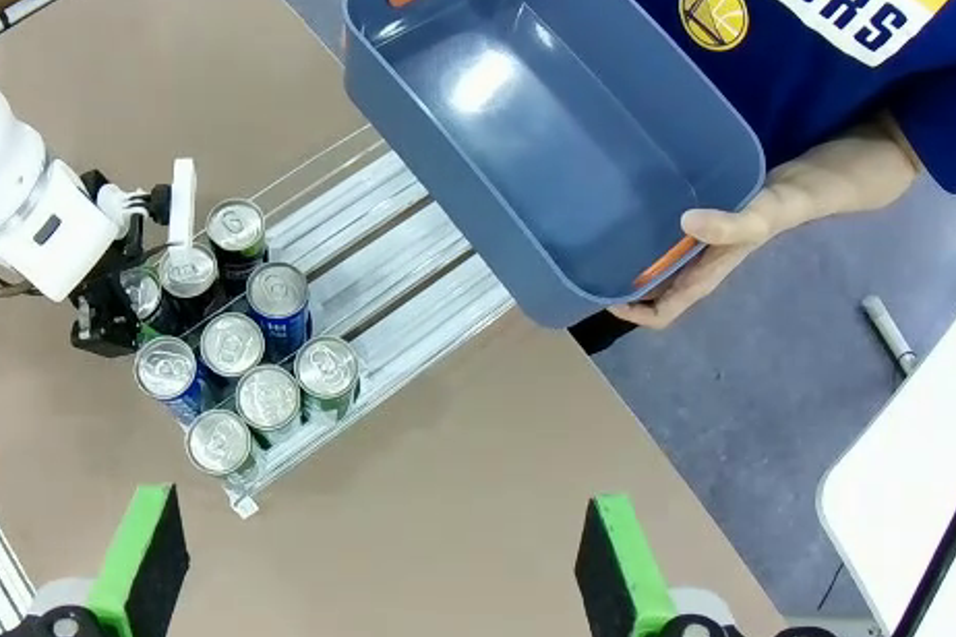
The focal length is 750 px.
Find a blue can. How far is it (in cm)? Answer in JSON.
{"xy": [276, 288], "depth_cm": 61.4}
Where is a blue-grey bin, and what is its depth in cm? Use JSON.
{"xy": [561, 129], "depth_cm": 57.3}
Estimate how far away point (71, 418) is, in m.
0.71
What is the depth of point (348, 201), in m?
0.79
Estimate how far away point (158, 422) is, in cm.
71.1
